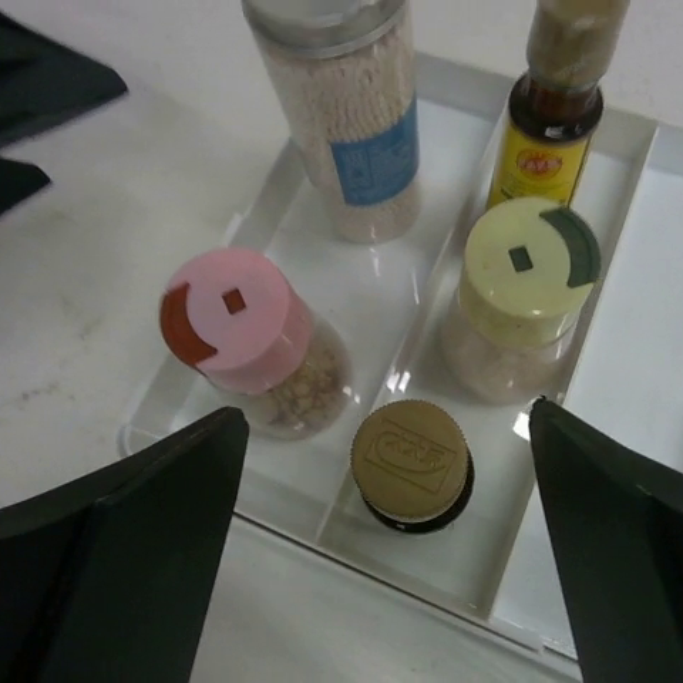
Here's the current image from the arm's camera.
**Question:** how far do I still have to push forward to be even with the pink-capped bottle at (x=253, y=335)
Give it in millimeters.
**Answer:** 45

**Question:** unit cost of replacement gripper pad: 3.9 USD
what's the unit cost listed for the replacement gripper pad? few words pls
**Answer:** 3.9 USD

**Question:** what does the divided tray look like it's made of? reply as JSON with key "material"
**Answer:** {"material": "plastic"}

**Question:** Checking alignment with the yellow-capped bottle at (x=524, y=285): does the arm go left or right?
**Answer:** right

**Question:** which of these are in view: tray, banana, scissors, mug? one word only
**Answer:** Tray

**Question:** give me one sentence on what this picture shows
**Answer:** A white divided tray on a light surface holds several small jars and bottles, with dark gripper fingers at the edges of the view.

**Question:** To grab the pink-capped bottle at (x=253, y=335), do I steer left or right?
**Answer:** left

